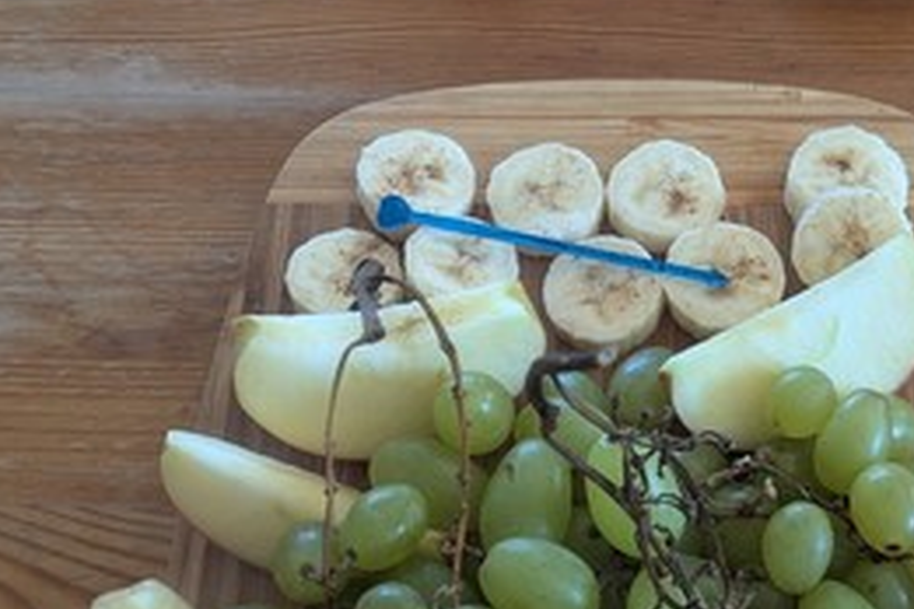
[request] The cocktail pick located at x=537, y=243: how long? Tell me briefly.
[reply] Around 3.2 inches, longest side.
